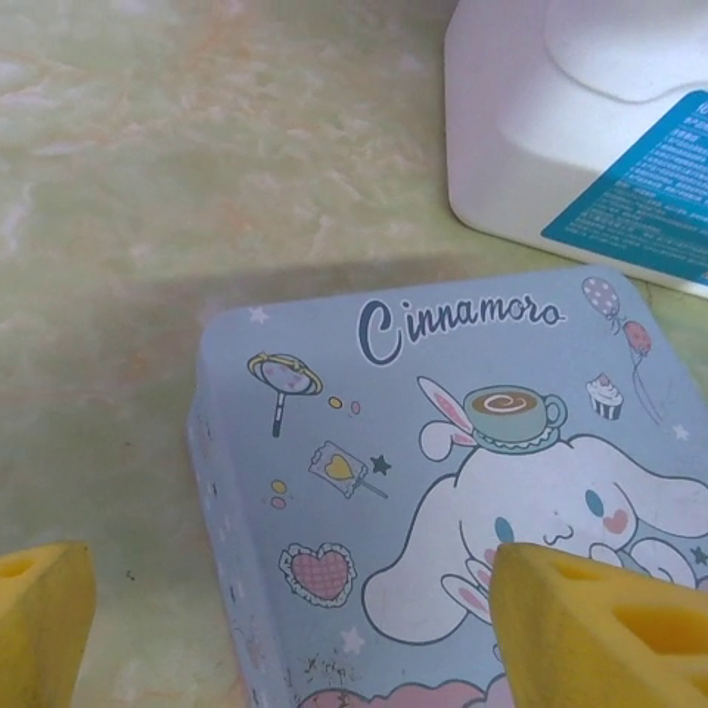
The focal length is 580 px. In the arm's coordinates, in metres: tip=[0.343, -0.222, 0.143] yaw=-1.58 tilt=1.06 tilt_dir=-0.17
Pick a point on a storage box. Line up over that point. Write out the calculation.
Storage box: pixel (491, 443)
Where the gripper would land: (194, 617)
Error right in the picture ≈ 0.077 m
Error up in the picture ≈ 0.044 m
Picture right, in the arm's axes = (cos(yaw), sin(yaw)) = (cos(-1.58), sin(-1.58)) = (-0.009, -1.000)
Picture up, in the arm's axes = (-sin(yaw), cos(yaw)) = (1.000, -0.009)
Move = error right * picture right + error up * picture up = 0.077 * (-0.009, -1.000) + 0.044 * (1.000, -0.009) = (0.043, -0.077) m
New position = tip + move = (0.343, -0.222) + (0.043, -0.077) = (0.386, -0.299) m
Length of the move = sqrt(0.043^2 + (-0.077)^2) = 0.088 m
Already lined up (within 0.02 m)? 0.088 >= 0.02, so no
